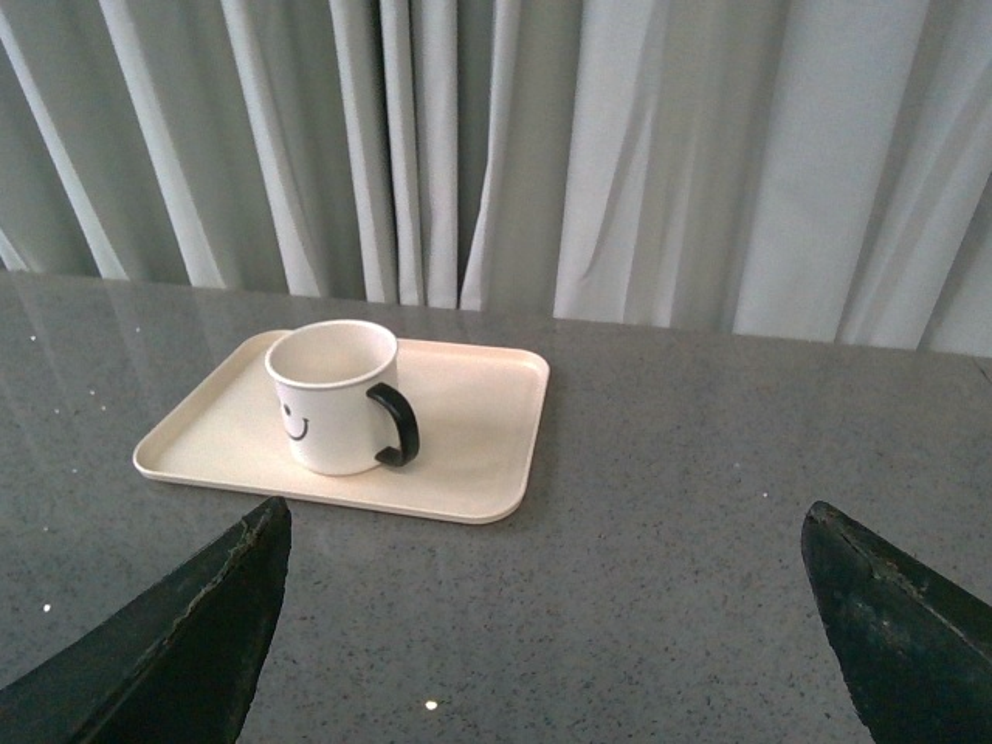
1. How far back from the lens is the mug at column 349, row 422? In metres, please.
Around 0.429 metres.
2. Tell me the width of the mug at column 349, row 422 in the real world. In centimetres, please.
Around 8.7 centimetres.
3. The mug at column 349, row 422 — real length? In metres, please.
Around 0.122 metres.
